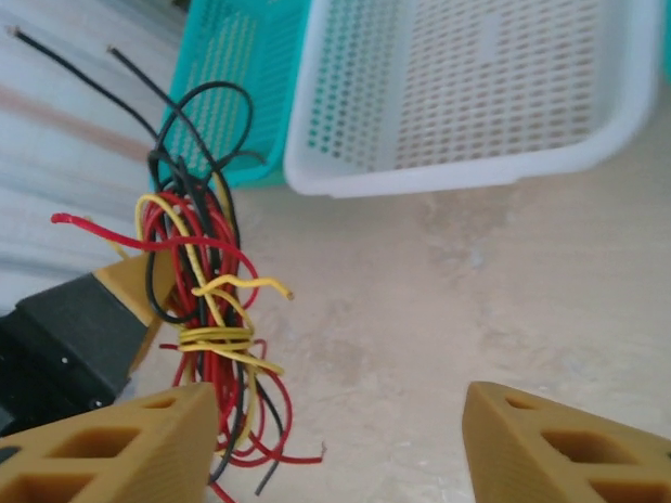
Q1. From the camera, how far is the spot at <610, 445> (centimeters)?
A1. approximately 6.7 cm

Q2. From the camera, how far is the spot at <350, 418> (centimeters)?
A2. approximately 40.0 cm

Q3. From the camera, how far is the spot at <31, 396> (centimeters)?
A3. approximately 18.2 cm

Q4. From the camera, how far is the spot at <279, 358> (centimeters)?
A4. approximately 47.9 cm

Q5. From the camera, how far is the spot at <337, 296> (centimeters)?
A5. approximately 44.3 cm

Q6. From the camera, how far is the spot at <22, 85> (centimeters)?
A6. approximately 61.8 cm

